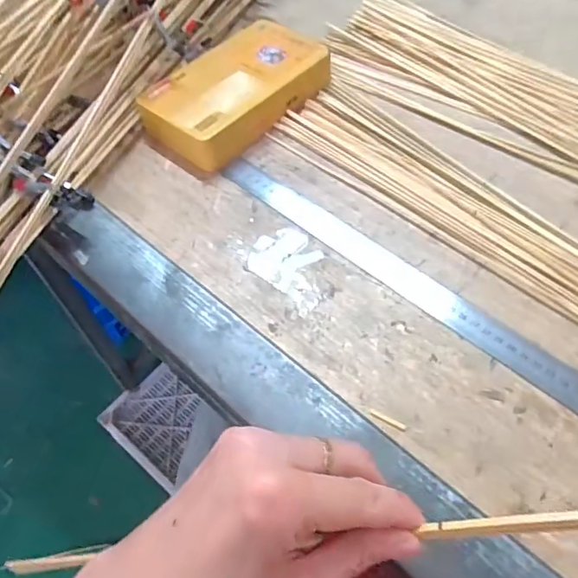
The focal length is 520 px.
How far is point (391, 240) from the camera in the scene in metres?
0.437

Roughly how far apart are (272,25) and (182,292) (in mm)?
340

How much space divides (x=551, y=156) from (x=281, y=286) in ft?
0.903

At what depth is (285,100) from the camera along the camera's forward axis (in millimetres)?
524

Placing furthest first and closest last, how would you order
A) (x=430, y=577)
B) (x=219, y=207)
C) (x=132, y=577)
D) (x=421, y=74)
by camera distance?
(x=421, y=74) > (x=219, y=207) > (x=430, y=577) > (x=132, y=577)

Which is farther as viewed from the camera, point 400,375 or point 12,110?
point 12,110

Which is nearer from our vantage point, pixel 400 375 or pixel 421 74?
pixel 400 375

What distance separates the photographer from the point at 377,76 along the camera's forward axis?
0.548 metres

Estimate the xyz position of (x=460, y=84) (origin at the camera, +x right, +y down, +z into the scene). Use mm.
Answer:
(173, -206, 527)

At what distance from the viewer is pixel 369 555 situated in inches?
8.23

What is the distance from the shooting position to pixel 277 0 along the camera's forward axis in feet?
2.219

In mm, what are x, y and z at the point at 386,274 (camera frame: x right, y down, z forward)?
(78, -11, 418)

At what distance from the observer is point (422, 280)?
1.359 ft

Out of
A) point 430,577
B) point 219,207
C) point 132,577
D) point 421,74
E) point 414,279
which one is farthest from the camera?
point 421,74

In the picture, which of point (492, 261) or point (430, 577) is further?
point (492, 261)

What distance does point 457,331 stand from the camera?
386mm

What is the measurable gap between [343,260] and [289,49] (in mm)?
256

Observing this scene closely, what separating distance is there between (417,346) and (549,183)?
8.00 inches

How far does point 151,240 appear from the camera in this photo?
454 mm

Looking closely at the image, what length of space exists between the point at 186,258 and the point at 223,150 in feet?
0.386

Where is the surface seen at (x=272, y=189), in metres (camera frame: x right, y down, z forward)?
(-0.015, -0.091, 0.478)

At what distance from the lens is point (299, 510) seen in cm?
17.8

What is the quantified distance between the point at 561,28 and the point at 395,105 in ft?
0.837
